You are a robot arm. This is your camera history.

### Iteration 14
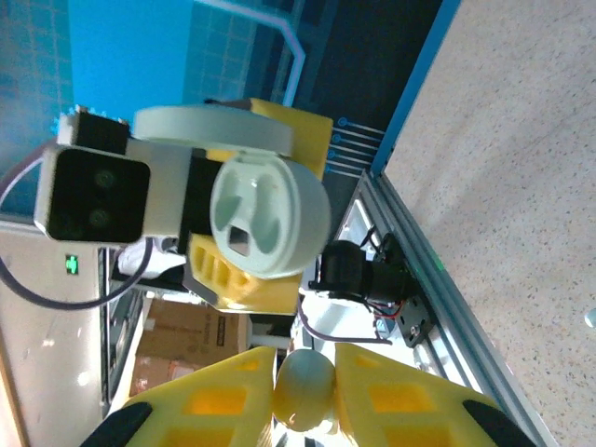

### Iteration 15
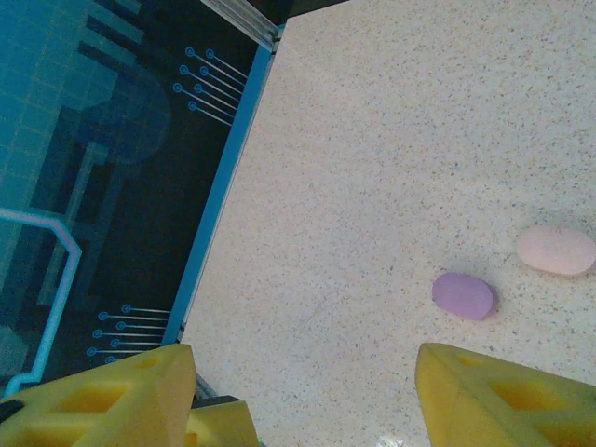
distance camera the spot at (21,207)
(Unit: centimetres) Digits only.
58.3
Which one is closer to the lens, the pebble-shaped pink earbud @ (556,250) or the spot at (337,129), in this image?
pebble-shaped pink earbud @ (556,250)
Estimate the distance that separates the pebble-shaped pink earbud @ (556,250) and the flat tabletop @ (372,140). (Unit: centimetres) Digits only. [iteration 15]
27.0
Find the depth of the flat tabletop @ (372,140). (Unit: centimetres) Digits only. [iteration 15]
50.8
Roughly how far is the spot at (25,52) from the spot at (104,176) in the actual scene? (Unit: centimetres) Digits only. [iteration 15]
21.2
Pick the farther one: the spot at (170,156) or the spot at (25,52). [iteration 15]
spot at (170,156)
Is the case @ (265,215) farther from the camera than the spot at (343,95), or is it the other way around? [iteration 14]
spot at (343,95)
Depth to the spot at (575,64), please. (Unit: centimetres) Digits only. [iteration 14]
35.4
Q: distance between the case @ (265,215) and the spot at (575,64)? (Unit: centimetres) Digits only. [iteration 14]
39.8
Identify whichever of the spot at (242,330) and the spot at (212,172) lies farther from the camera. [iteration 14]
spot at (242,330)
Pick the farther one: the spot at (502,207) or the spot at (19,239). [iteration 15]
spot at (19,239)
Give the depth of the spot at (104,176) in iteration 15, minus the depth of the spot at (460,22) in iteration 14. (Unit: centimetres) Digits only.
9.7
